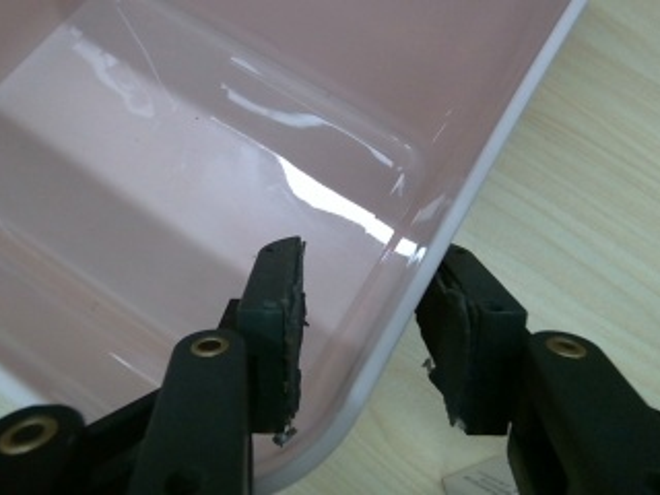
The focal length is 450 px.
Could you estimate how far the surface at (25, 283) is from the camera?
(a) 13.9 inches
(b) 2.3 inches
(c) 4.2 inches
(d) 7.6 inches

(d)

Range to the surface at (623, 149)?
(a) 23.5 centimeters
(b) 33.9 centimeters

(a)

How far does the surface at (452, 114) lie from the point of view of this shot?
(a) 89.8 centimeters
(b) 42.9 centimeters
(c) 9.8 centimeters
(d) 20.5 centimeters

(d)

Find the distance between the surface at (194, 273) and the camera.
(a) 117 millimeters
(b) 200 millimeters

(b)

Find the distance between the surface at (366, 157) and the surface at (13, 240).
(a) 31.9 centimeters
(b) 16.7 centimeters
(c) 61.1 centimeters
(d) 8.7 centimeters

(b)

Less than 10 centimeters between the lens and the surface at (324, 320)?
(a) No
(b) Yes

(a)

